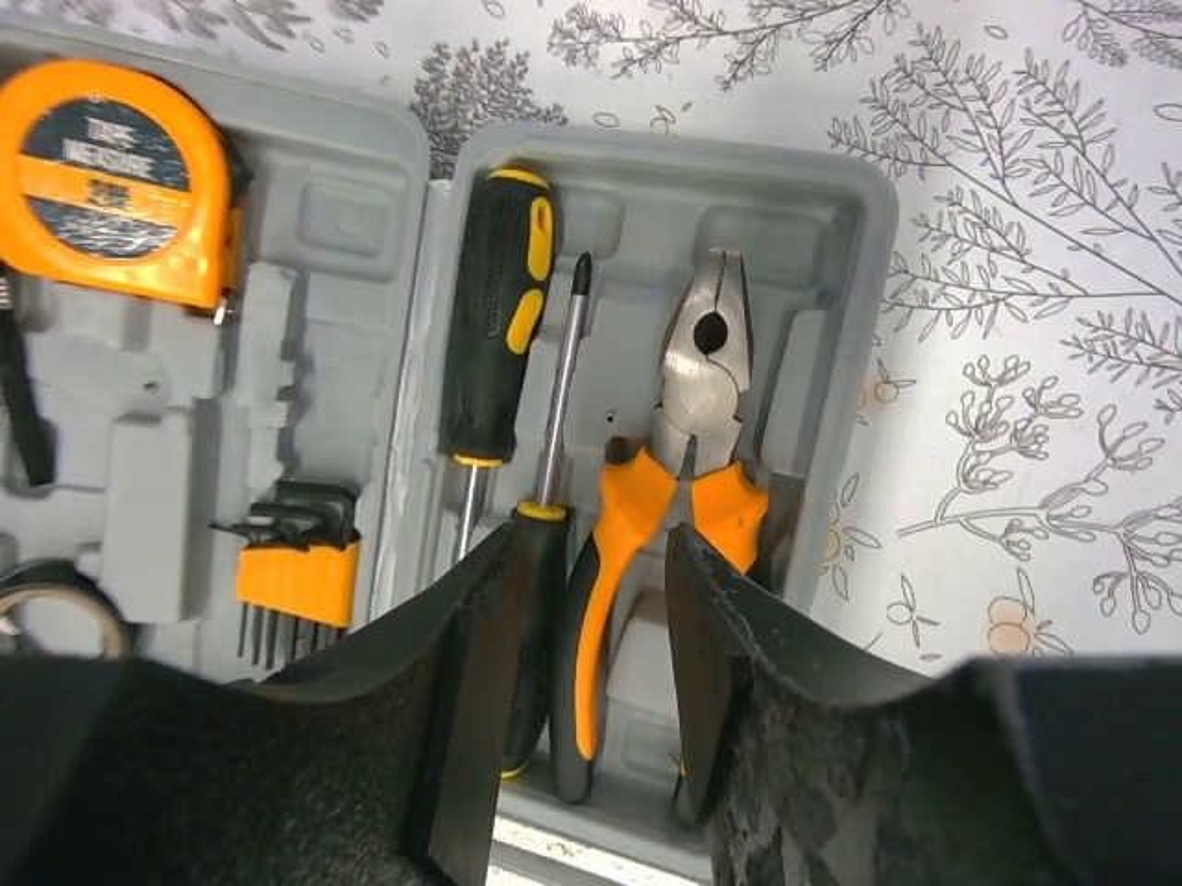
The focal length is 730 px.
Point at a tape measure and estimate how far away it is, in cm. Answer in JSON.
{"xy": [119, 178], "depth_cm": 18.7}
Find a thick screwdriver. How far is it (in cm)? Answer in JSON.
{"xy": [495, 316], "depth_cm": 20.2}
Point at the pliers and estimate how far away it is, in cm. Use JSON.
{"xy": [704, 362], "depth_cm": 19.2}
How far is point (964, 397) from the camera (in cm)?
19.6
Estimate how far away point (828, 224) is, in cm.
20.0
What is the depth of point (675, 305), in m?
0.21
